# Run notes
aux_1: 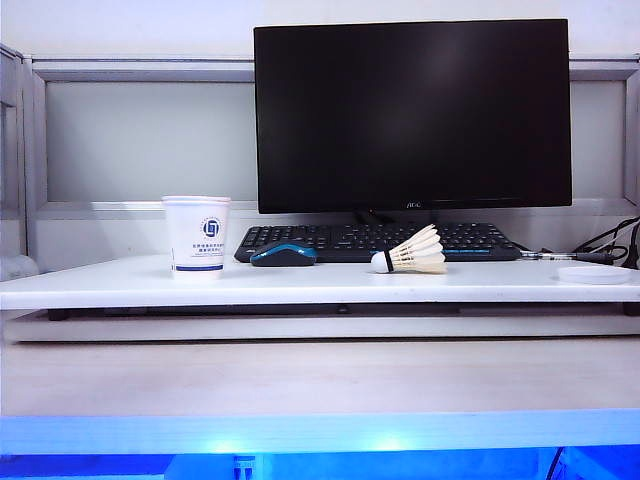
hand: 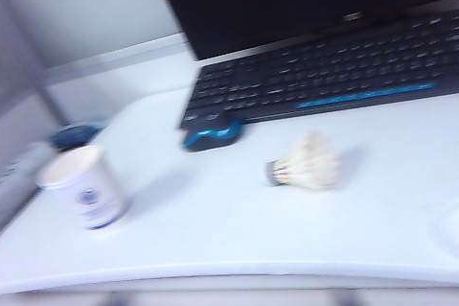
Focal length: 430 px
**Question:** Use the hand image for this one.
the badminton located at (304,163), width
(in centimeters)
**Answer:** Measured across, the badminton located at (304,163) comes to 6.5 centimetres.

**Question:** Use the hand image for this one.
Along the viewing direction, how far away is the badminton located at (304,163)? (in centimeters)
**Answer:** Seen from the camera, the badminton located at (304,163) lies at a depth of 45.1 centimetres.

